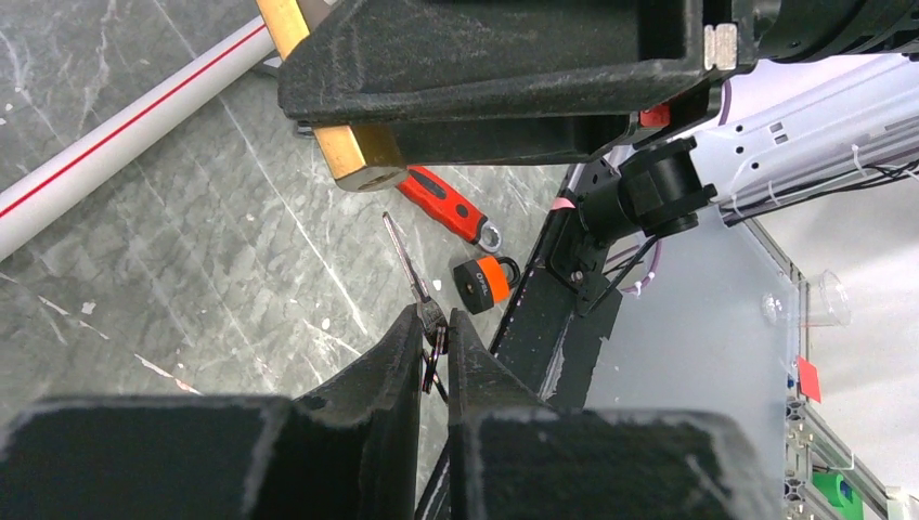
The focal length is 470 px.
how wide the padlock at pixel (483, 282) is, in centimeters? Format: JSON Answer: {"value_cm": 4.1}
